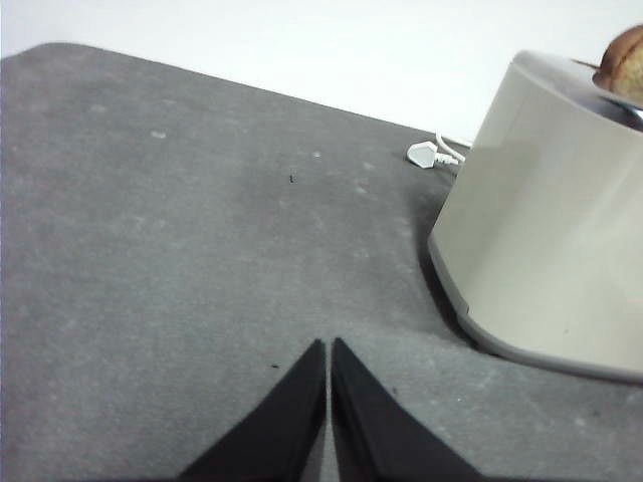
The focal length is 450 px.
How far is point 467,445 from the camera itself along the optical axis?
0.854ft

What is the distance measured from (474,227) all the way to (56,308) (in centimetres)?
26.9

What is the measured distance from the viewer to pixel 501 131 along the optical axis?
1.010 feet

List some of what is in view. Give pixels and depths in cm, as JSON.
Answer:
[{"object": "toaster", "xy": [548, 222], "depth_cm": 26.6}]

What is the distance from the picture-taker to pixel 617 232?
0.252m

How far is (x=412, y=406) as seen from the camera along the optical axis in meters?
0.272

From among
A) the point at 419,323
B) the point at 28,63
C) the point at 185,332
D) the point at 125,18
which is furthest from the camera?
the point at 125,18

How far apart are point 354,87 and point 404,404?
556 millimetres

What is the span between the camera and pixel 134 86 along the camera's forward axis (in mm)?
571

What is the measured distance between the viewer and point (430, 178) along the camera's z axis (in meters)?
0.586

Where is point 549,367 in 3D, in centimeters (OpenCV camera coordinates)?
(15.5, 8.8, 32.2)

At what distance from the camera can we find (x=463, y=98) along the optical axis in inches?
29.02

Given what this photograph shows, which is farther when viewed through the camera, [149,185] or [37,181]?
[149,185]

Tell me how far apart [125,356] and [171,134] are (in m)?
0.305

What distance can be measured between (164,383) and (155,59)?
576 mm

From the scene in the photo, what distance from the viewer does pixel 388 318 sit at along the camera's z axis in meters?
0.332

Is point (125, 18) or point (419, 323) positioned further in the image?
point (125, 18)

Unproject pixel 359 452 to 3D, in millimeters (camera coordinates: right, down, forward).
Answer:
(5, 36, 78)
